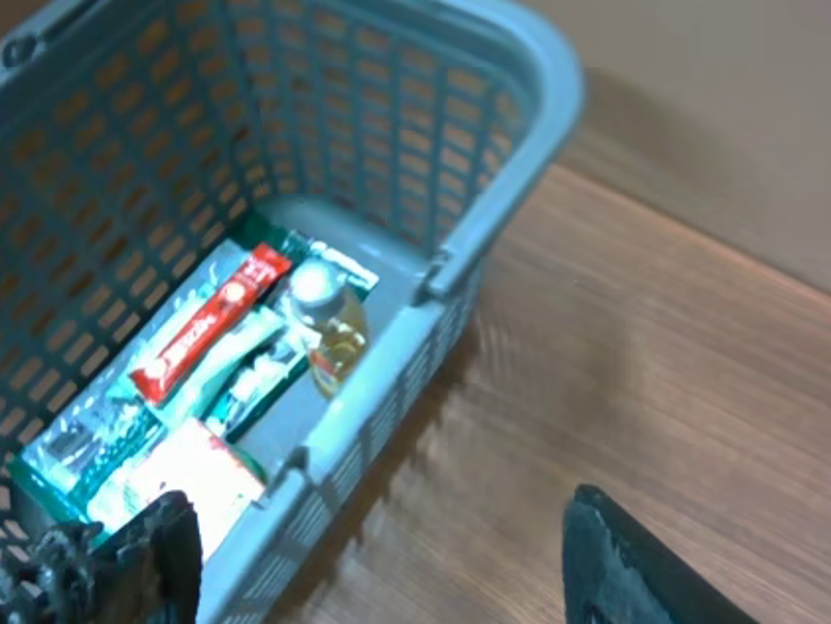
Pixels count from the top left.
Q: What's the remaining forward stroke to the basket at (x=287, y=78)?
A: 41.7 centimeters
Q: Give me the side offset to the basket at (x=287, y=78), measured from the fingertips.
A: 7.2 centimeters to the left
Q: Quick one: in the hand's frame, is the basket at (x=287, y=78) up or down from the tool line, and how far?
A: 1.1 centimeters up
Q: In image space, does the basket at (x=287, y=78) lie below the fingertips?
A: no
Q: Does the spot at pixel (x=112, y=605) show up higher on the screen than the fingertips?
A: no
